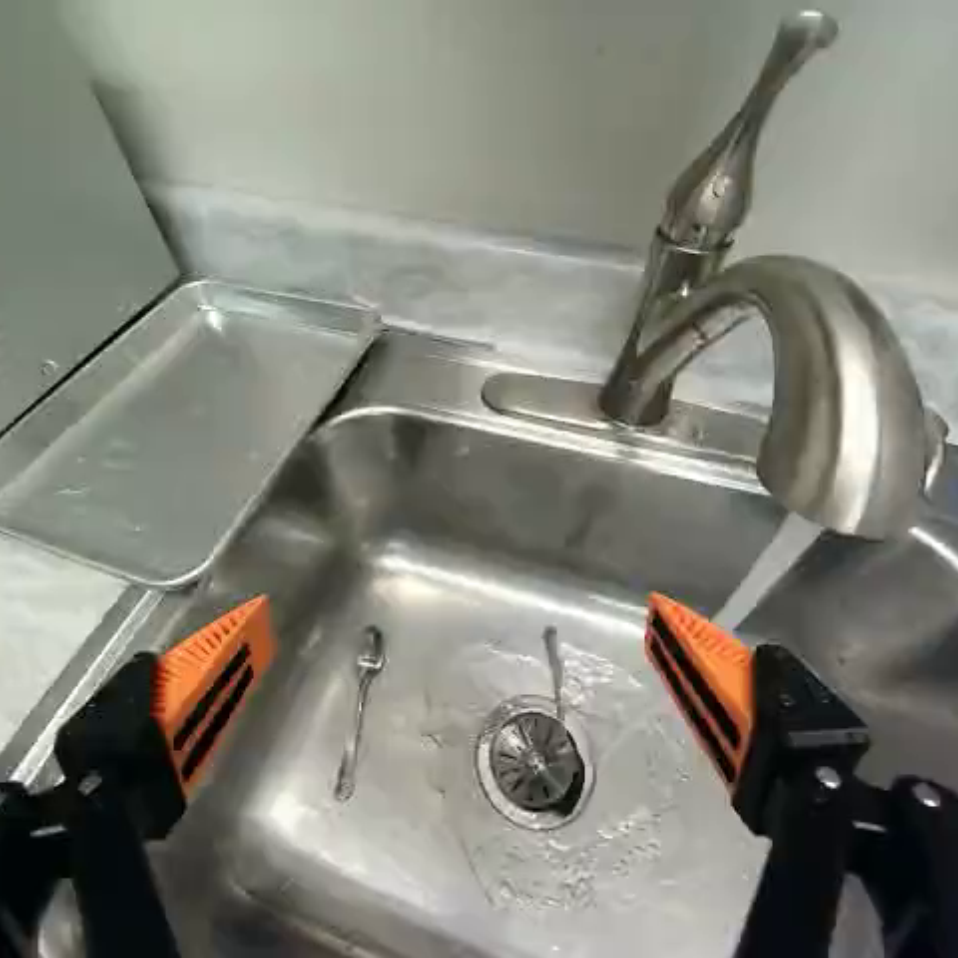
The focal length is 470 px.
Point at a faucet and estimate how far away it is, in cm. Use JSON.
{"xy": [851, 448], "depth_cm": 15.1}
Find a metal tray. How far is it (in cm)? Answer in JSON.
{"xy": [132, 474], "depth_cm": 38.2}
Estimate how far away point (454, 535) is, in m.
0.515
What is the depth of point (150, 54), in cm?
39.1
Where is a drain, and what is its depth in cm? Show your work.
Pixel: (531, 769)
Edge pixels: (476, 762), (587, 762)
Size in pixels = 587 - 476 = 111 px
Physical size ~ 10.6 cm
Depth = focal length * physical size / size in pixels = 470 * 10.6 / 111 = 44.9 cm
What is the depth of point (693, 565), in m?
0.436
